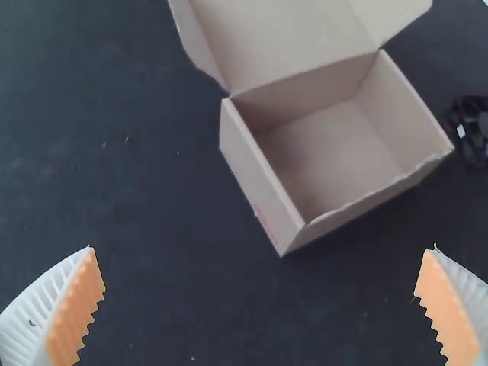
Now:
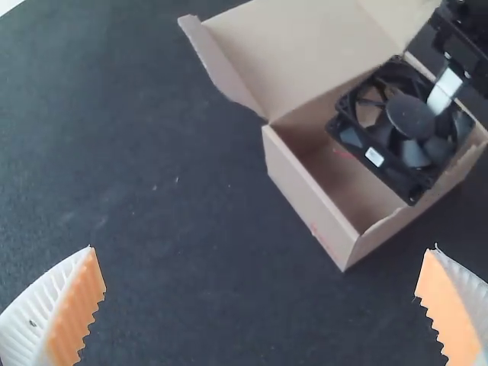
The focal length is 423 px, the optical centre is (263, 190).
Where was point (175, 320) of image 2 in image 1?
[108, 285]
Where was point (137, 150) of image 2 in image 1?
[92, 105]
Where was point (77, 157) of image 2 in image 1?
[33, 105]
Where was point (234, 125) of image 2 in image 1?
[192, 93]
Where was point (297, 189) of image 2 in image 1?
[248, 168]
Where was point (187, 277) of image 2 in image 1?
[125, 242]
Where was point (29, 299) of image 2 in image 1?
on the gripper
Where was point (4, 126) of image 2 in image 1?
out of view
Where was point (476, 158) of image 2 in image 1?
[435, 165]
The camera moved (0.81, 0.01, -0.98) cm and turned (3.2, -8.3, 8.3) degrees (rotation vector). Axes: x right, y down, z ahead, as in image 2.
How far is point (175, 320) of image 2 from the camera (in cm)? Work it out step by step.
Same point in image 1: (108, 285)
Lens distortion: too large to triangulate
Depth: about 37.4 cm
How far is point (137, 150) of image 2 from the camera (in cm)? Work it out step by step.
Same point in image 1: (92, 105)
Lens distortion: too large to triangulate
Depth: about 46.5 cm
